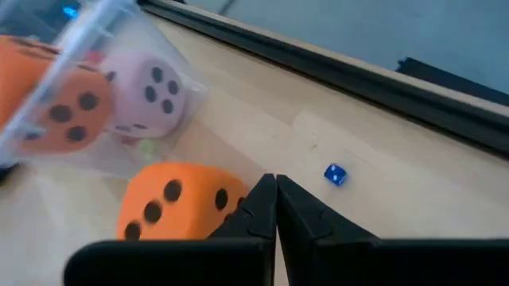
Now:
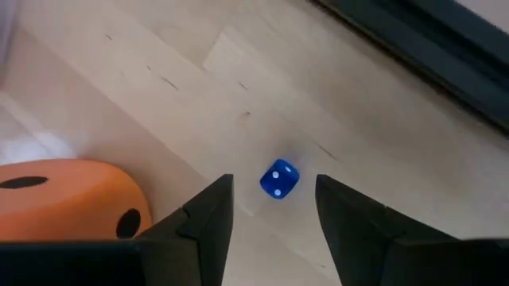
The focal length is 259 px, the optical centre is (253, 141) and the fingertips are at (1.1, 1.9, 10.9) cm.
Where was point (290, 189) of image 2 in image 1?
[342, 176]
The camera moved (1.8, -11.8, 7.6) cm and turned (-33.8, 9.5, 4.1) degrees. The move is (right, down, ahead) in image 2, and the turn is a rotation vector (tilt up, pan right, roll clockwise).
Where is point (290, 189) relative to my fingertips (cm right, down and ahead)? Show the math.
In image 1: (342, 176)
Lens distortion: small
With the camera's turn undone = (342, 176) rotated by (33.8, -9.5, -4.1) degrees = (298, 10)
Shift in y = 10 - 189 = -179 px
Pixels from centre = 10 - 141 = -131 px
Depth = (focal length · move down - pixels from centre · move ahead) / shift = (259 · (-11.8) - (-131) · 7.6) / (-179) = (-3056.2 - (-995.6)) / (-179) = -2060.6 / (-179) = 11.5 cm
Right of the camera = (x - centre x) · depth / focal length = (290 - 253) · 11.5 / 259 = 1.6 cm
Down from the camera = (y - centre y) · depth / focal length = (189 - 141) · 11.5 / 259 = 2.1 cm
Offset = (right, down, depth) - fingertips = (1.6, 2.1, 11.5) - (1.1, 1.9, 10.9) = (0.5, 0.2, 0.6) cm
Would the fingertips close on that exact spot? yes
